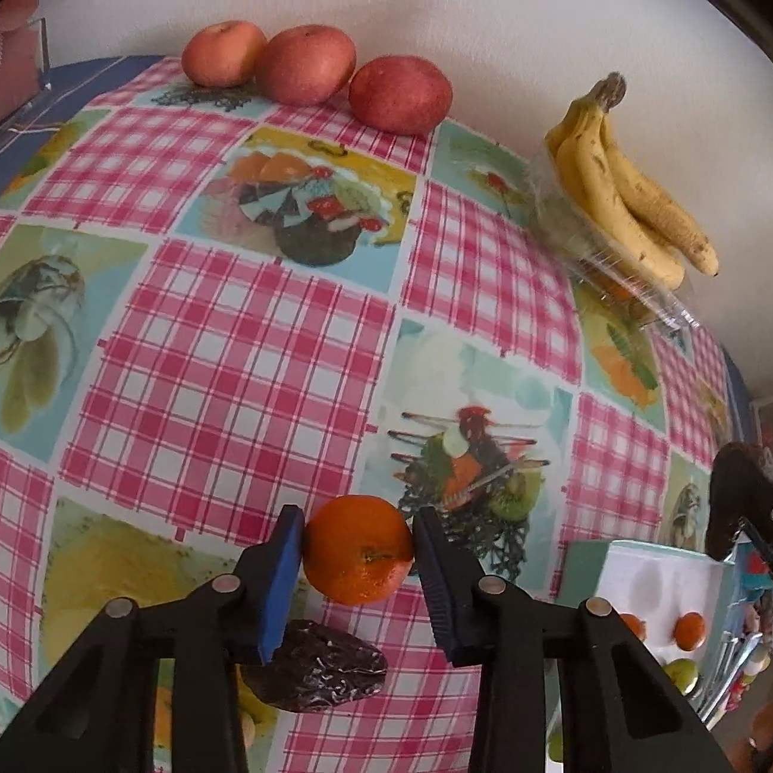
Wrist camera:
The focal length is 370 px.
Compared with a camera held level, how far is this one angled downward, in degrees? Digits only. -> 64
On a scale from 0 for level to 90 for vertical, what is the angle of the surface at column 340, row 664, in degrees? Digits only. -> 37
